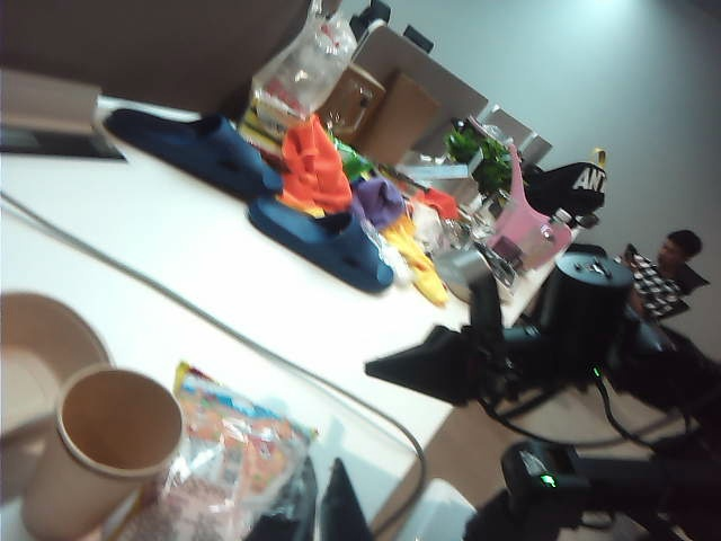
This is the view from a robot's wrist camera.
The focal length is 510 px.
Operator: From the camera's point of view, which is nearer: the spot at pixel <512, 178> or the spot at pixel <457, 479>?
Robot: spot at pixel <512, 178>
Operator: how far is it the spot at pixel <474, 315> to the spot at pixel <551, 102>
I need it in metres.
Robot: 4.20
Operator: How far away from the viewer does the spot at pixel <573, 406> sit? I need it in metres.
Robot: 3.23
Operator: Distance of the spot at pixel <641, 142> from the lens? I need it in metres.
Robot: 4.07
